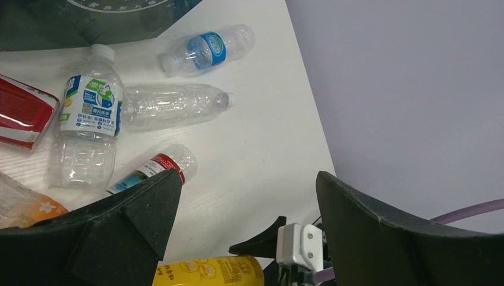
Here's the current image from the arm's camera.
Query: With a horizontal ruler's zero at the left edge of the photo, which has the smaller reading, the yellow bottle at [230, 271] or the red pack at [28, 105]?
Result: the red pack
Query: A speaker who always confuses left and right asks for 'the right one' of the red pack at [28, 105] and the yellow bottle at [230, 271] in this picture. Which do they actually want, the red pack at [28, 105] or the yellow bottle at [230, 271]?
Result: the red pack
